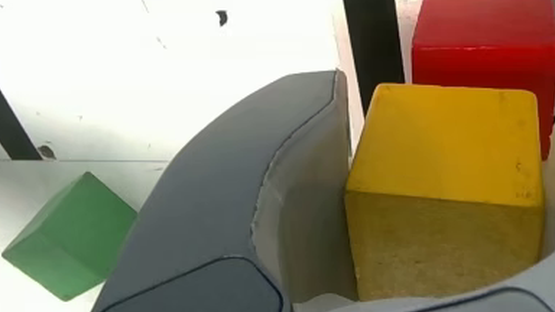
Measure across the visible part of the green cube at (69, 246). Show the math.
Physical size ≈ 5.4 cm
Edges: (39, 282), (115, 193)
Apparent size = √((115 - 39)² + (282 - 193)²) = 117 px
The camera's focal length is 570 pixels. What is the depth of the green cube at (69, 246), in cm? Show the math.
Distance = focal length × physical size / apparent size = 570 × 5.4 / 117 = 26.3 cm
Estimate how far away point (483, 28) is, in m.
0.16
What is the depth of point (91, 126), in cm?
26.0
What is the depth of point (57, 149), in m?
0.28
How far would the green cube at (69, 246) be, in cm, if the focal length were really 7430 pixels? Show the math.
Distance = focal length × physical size / apparent size = 7430 × 5.4 / 117 = 342.9 cm
